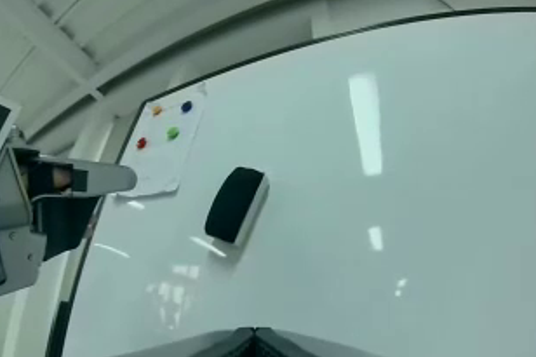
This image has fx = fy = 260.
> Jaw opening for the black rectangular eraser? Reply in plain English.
To fit around the black rectangular eraser, the fingers should spread 64 mm.
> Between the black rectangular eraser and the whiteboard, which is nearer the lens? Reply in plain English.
Of the whiteboard and the black rectangular eraser, the shallower in depth is the whiteboard.
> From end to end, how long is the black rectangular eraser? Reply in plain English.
In the real world, the longest dimension of the black rectangular eraser is about 109 mm.
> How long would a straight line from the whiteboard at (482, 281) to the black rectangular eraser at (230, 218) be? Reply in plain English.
The 3D distance between the whiteboard at (482, 281) and the black rectangular eraser at (230, 218) comes to 304 mm.
